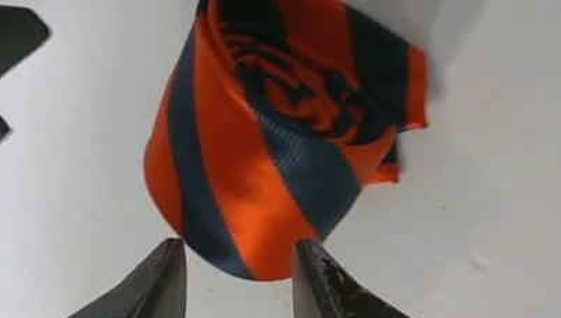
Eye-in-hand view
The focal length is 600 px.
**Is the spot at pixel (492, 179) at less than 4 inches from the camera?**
no

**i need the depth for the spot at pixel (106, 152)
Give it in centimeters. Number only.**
30.0

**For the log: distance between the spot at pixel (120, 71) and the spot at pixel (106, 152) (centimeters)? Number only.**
4.3

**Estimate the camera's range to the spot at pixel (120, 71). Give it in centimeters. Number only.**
28.4

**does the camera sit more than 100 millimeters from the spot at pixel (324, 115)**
yes

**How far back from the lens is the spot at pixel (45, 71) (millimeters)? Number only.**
315

